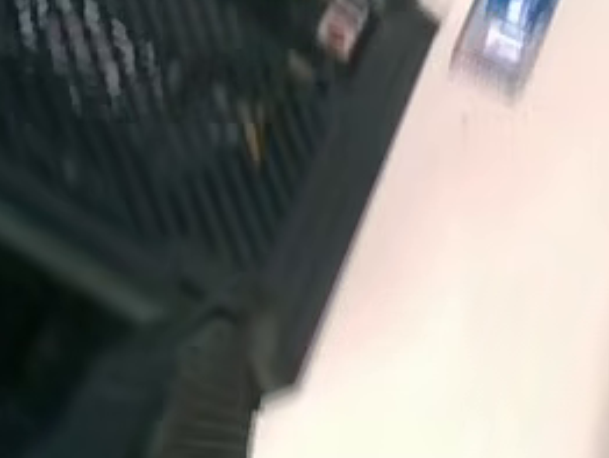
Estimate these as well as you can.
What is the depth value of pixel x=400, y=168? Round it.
The camera is 33 cm from pixel x=400, y=168.
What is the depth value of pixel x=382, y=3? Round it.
The camera is 38 cm from pixel x=382, y=3.
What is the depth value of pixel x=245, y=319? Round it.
The camera is 10 cm from pixel x=245, y=319.
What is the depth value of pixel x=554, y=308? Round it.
The camera is 20 cm from pixel x=554, y=308.
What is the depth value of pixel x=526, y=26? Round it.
The camera is 13 cm from pixel x=526, y=26.
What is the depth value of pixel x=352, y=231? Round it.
The camera is 33 cm from pixel x=352, y=231.
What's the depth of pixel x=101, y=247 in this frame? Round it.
Looks like 28 cm.
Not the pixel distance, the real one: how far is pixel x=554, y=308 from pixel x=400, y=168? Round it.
14 cm or so.
